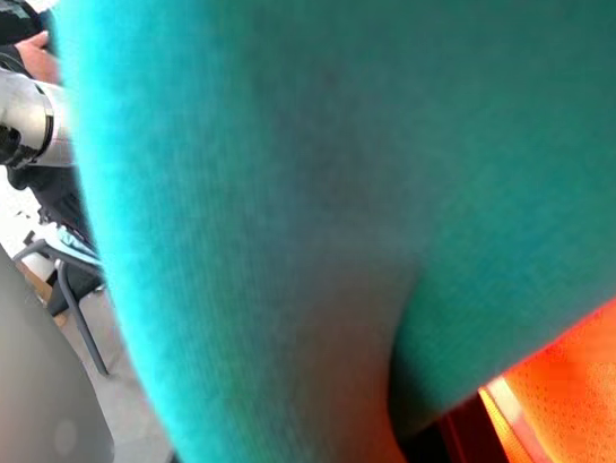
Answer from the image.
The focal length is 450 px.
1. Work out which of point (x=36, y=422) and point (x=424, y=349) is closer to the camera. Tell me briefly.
Out of point (x=36, y=422) and point (x=424, y=349), closest to the camera is point (x=424, y=349).
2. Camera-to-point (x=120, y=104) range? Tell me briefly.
Looking through the camera, point (x=120, y=104) is about 1.9 inches away.
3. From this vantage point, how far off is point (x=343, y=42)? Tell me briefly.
Along the camera's viewing axis, point (x=343, y=42) is 1.9 inches out.
